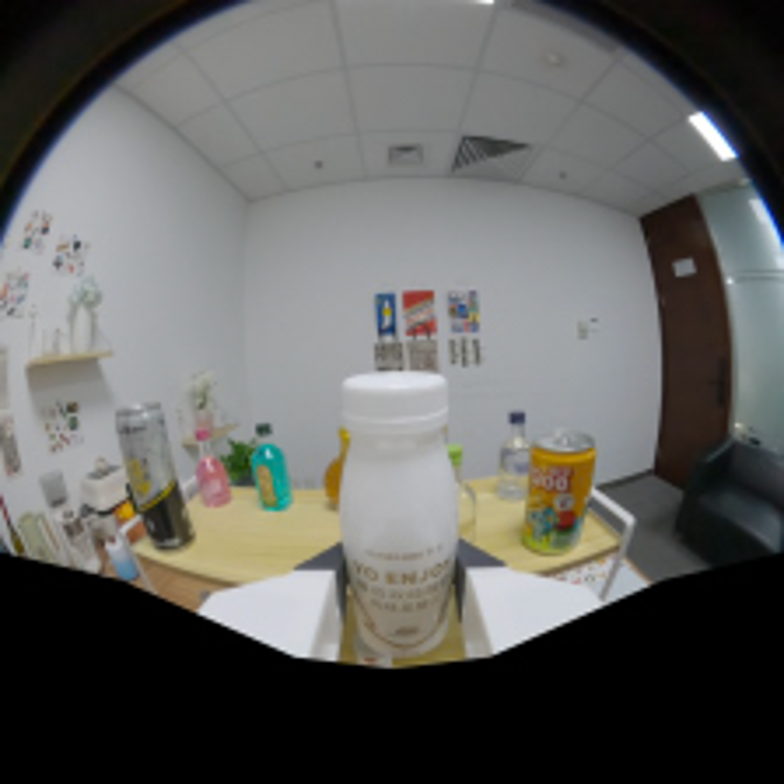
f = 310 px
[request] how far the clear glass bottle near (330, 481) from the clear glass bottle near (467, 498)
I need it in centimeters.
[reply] About 16.2 cm apart.
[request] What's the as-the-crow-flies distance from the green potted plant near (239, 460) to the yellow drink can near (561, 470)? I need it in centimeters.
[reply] My estimate is 146.4 cm.
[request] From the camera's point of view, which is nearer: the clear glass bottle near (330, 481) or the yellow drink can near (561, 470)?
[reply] The nearer one is the yellow drink can.
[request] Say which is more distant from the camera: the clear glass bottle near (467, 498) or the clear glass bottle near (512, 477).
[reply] The clear glass bottle near (512, 477), by depth.
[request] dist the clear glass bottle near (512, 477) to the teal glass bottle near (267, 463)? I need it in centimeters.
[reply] roughly 26.4 cm
